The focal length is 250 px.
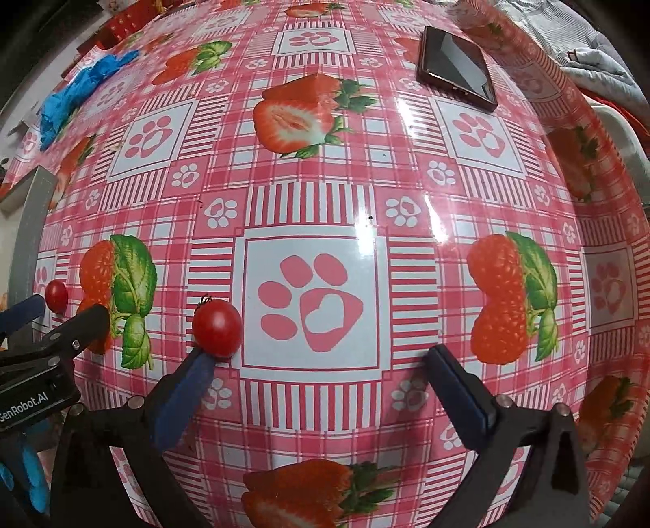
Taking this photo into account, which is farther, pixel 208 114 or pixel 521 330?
pixel 208 114

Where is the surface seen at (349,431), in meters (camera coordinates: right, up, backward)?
(0.015, -0.074, -0.103)

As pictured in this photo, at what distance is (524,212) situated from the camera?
12.6 cm

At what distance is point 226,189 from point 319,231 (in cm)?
6.0

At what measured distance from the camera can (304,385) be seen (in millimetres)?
108

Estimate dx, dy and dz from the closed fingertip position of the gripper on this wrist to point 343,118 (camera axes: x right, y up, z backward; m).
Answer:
(0.014, 0.138, -0.007)

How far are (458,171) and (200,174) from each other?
16.1 cm

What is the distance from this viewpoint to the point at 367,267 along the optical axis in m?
0.119

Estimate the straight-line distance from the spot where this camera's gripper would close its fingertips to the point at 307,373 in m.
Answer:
0.023

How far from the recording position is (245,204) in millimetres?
126

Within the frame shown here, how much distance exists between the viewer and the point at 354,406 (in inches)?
4.17

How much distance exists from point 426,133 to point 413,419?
0.563 feet

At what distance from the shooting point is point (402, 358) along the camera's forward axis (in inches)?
4.36

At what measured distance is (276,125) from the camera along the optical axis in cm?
13.6

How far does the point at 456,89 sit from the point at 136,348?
0.974 ft

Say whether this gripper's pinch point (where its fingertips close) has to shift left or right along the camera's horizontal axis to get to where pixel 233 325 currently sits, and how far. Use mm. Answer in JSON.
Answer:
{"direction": "left", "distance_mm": 37}

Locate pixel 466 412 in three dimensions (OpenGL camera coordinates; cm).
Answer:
(4.9, -4.5, -6.4)

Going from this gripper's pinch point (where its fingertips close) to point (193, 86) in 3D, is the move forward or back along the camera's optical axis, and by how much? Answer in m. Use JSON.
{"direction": "forward", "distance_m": 0.020}

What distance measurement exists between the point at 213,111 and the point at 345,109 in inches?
3.74

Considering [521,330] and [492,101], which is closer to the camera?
[521,330]

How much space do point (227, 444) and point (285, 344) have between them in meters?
0.065

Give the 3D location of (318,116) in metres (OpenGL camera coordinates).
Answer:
(-0.001, 0.103, -0.136)

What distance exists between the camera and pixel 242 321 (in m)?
0.114

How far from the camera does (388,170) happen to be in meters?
0.130
